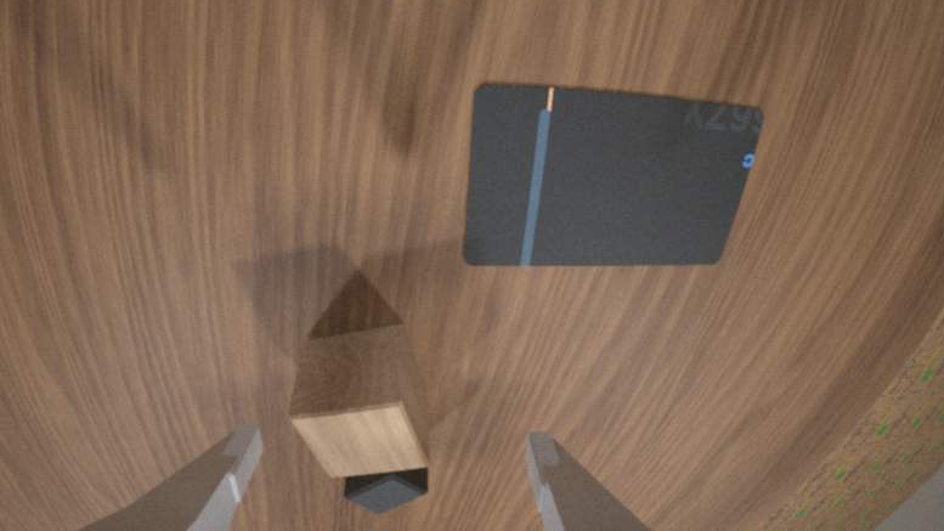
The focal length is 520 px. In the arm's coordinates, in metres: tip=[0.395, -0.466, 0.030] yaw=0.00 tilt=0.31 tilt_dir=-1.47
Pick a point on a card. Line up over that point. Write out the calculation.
Card: pixel (603, 178)
Where the gripper would land: (396, 304)
Gap right in the picture ≈ 0.058 m
Gap up in the picture ≈ 0.044 m
Picture right, in the arm's axes = (cos(yaw), sin(yaw)) = (cos(0.00), sin(0.00)) = (1.000, 0.000)
Picture up, in the arm's axes = (-sin(yaw), cos(yaw)) = (0.000, 1.000)
Move = gap right × picture right + gap up × picture up = 0.058 × (1.000, 0.000) + 0.044 × (0.000, 1.000) = (0.058, 0.044) m
Goal = tip + move = (0.395, -0.466) + (0.058, 0.044) = (0.453, -0.422) m
Distance to move = √(0.058² + 0.044²) = 0.073 m
Already lined up (within 0.02 m)? 0.073 ≥ 0.02, so no
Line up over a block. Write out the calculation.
Block: pixel (362, 402)
Where the gripper would land: (396, 304)
Gap right in the picture ≈ -0.009 m
Gap up in the picture ≈ -0.010 m
Picture right, in the arm's axes = (cos(yaw), sin(yaw)) = (cos(0.00), sin(0.00)) = (1.000, 0.000)
Picture up, in the arm's axes = (-sin(yaw), cos(yaw)) = (0.000, 1.000)
Move = gap right × picture right + gap up × picture up = -0.009 × (1.000, 0.000) + (-0.010) × (0.000, 1.000) = (-0.009, -0.010) m
Goal = tip + move = (0.395, -0.466) + (-0.009, -0.010) = (0.386, -0.476) m
Distance to move = √((-0.009)² + (-0.010)²) = 0.013 m
Already lined up (within 0.02 m)? 0.013 < 0.02, so yes
